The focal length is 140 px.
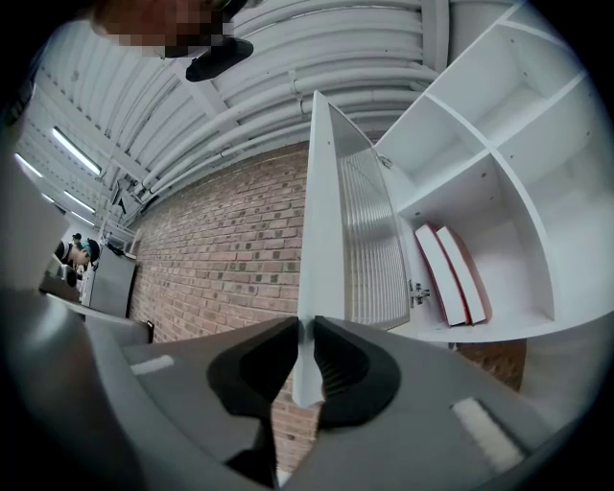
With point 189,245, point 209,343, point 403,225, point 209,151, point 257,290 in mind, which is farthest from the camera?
point 209,151

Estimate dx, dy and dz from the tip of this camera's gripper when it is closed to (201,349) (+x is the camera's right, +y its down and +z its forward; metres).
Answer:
(-0.039, -0.007, -0.060)

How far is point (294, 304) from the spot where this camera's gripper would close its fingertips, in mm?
529

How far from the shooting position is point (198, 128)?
1.170m

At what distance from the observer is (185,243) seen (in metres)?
1.005

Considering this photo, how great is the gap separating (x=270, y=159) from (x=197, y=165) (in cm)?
89.4

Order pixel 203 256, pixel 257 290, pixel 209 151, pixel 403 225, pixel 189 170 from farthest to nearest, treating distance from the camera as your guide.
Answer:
1. pixel 189 170
2. pixel 209 151
3. pixel 203 256
4. pixel 257 290
5. pixel 403 225

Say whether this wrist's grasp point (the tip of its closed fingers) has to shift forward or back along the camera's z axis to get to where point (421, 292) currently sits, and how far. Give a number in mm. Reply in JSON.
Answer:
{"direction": "forward", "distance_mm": 179}

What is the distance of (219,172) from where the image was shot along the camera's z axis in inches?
51.72

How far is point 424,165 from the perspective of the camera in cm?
48.6

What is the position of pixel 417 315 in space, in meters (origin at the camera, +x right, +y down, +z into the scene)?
(0.252, 0.165, 0.263)

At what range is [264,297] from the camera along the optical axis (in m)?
0.639

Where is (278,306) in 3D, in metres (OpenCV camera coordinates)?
(-0.125, 0.278, 0.605)

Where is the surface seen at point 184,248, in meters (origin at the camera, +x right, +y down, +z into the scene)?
(-1.001, 0.043, 0.982)

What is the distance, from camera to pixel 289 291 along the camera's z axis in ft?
2.034

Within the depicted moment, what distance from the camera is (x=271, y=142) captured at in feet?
3.712

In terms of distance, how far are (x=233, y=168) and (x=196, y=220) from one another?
1.989 ft

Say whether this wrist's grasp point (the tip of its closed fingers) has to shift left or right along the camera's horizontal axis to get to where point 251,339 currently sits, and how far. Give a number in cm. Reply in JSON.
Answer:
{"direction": "left", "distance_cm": 2.3}

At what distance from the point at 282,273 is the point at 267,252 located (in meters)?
0.147

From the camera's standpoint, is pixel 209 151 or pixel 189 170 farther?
pixel 189 170

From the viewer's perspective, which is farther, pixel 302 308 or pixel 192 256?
pixel 192 256

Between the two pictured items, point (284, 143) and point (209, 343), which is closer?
point (209, 343)

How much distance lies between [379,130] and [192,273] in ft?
5.798

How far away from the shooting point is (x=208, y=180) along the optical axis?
1.314 metres

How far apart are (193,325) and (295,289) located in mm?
724

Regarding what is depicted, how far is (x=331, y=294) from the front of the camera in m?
0.125

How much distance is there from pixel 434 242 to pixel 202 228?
1.337 meters
